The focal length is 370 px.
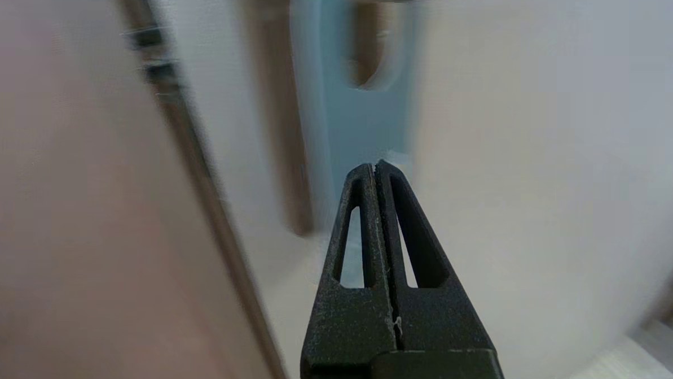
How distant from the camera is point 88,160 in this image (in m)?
0.229

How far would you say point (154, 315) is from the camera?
32.3 cm

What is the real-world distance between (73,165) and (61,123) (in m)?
0.028

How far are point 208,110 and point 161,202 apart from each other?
0.098 meters

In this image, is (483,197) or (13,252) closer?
(13,252)

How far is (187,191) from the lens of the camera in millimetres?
264

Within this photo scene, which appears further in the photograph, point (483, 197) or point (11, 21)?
point (483, 197)

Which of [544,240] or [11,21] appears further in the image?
[544,240]

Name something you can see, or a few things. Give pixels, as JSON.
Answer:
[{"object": "sign", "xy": [363, 114]}]

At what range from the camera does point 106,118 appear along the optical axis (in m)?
0.217

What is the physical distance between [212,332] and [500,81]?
0.346 meters

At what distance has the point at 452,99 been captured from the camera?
10.40 inches

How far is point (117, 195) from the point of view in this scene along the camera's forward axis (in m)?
0.248

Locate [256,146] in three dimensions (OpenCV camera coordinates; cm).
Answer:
(-4.8, -2.6, 22.2)

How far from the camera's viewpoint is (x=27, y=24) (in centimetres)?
18.3

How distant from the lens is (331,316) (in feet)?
0.251

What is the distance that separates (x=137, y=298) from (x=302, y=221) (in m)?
0.160

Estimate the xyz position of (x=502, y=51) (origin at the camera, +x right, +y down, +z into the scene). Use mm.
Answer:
(118, -98, 260)
